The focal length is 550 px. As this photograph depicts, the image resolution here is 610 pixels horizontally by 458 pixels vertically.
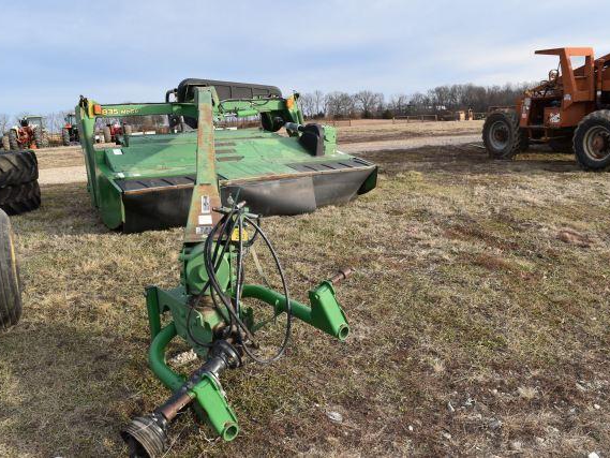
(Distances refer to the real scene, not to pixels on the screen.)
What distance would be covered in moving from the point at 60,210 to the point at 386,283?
4.59m

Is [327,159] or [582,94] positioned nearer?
[327,159]

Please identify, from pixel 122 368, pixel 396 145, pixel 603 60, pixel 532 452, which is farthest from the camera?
pixel 396 145

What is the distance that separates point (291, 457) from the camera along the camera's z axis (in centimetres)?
217

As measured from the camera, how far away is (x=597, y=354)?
2.87 meters

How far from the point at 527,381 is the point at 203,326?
5.18 feet

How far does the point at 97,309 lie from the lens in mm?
3515

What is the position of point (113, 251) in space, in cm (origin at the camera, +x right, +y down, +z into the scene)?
(-163, 19, 468)

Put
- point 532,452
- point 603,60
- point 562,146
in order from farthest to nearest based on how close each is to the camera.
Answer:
point 562,146 → point 603,60 → point 532,452

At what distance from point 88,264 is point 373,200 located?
3.48 metres

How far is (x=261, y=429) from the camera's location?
2330mm

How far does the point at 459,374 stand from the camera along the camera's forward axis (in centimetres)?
272

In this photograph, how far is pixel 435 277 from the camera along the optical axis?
13.1 feet

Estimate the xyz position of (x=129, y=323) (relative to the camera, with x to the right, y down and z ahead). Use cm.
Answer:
(-105, 56, 331)

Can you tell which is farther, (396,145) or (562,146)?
(396,145)

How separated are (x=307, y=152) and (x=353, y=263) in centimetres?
220

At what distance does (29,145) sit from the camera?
22155 mm

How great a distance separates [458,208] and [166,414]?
15.7 feet

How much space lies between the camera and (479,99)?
2378 inches

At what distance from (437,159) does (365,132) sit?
13.6 meters

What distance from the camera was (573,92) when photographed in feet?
29.5

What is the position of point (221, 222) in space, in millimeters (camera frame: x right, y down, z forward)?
(-353, -27, 2327)
